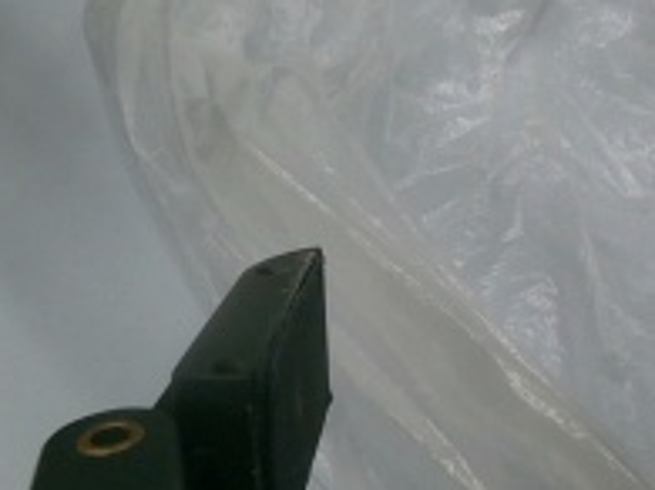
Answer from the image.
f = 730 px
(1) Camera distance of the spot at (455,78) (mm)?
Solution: Somewhere near 192 mm.
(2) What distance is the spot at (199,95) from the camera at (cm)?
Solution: Approximately 22 cm.
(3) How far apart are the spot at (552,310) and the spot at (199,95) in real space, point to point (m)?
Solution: About 0.12 m apart.
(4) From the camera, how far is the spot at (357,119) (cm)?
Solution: I'd estimate 20 cm.
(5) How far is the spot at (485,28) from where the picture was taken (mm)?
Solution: Roughly 195 mm.
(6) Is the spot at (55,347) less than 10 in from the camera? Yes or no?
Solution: yes
